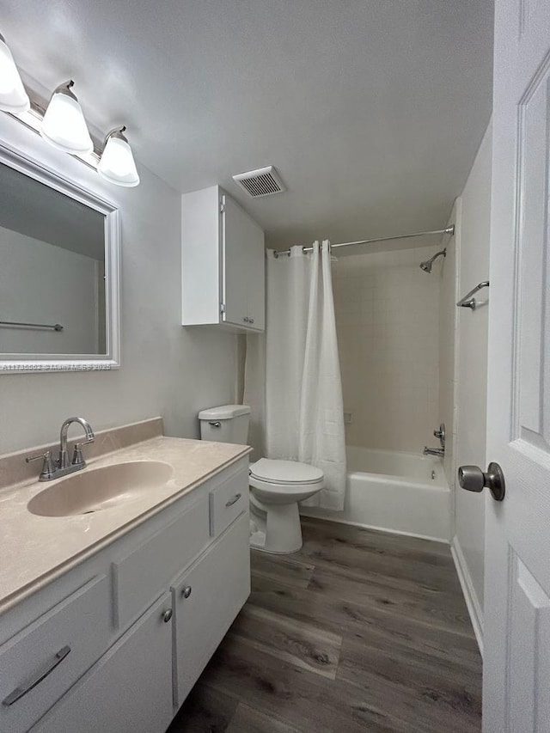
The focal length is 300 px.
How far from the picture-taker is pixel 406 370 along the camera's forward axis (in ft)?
8.98

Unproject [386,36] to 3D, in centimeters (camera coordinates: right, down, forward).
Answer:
(32, -96, 87)

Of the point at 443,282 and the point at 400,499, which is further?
the point at 443,282

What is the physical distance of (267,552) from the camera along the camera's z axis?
1.80 metres

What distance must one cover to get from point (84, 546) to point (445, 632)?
151cm

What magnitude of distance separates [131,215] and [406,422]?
2.61 meters

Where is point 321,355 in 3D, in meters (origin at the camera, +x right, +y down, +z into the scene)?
(0.34, -0.08, 2.15)

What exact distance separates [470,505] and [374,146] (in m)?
1.76

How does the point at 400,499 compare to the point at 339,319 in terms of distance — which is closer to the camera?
the point at 400,499

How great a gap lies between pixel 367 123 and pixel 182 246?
1095mm

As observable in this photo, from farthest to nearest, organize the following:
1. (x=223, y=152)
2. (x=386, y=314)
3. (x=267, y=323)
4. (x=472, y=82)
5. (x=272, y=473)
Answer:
(x=386, y=314) > (x=267, y=323) > (x=272, y=473) > (x=223, y=152) > (x=472, y=82)

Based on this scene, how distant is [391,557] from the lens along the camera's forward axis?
1.77 metres

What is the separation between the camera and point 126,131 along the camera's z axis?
4.09 ft

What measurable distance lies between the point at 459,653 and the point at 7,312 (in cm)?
208

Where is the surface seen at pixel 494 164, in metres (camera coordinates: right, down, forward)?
(0.43, -0.39, 0.58)

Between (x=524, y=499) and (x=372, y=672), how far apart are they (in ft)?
3.76

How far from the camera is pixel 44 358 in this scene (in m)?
1.05

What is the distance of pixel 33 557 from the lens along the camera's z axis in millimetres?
586

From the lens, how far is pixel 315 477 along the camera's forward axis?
1.79 metres

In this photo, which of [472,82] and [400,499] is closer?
[472,82]

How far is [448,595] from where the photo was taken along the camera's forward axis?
1.47 meters

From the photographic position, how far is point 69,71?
98 cm

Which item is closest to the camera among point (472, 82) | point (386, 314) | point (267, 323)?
point (472, 82)
